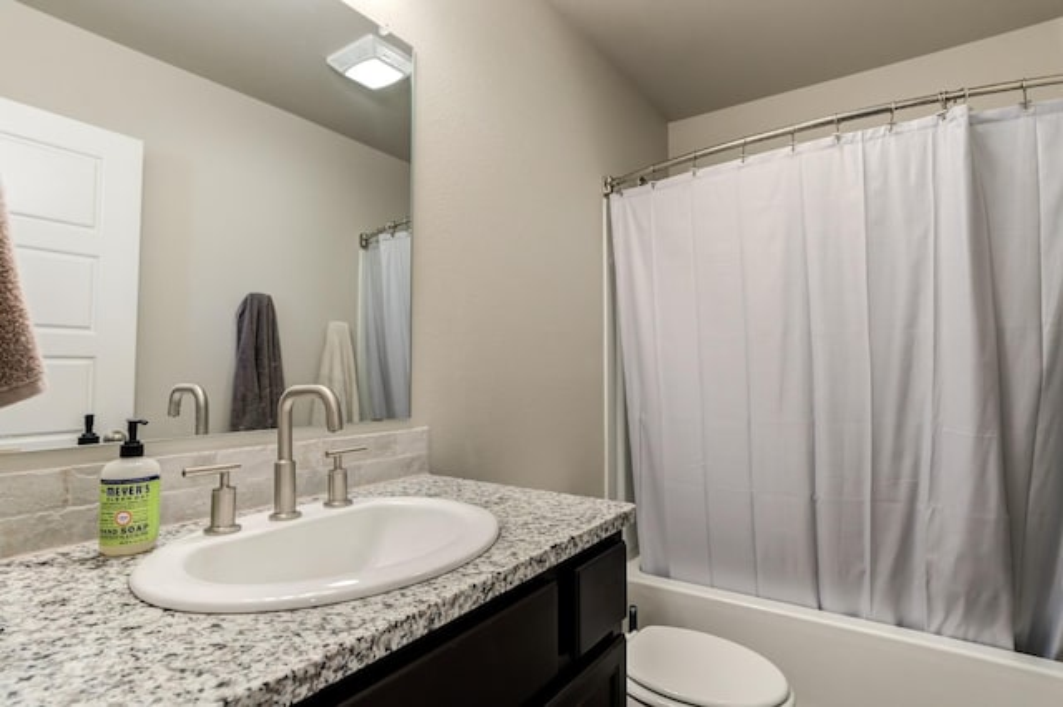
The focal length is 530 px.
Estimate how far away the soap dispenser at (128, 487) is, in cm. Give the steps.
Edge pixels: (129, 419), (128, 555)
Actual span ≈ 17.9 cm
Span in the image = √((129 - 128)² + (555 - 419)²) = 136 px
Distance from the camera = focal length · actual span / span in the image = 530 · 17.9 / 136 = 69.8 cm
